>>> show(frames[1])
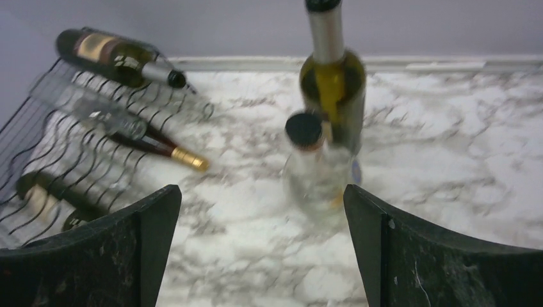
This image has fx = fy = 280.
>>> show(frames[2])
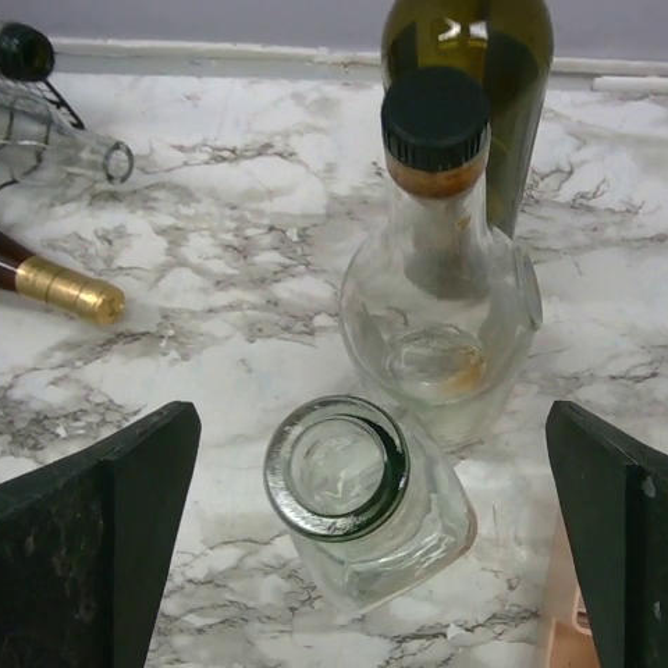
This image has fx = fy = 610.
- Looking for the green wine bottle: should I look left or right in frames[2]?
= right
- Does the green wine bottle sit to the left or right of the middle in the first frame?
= left
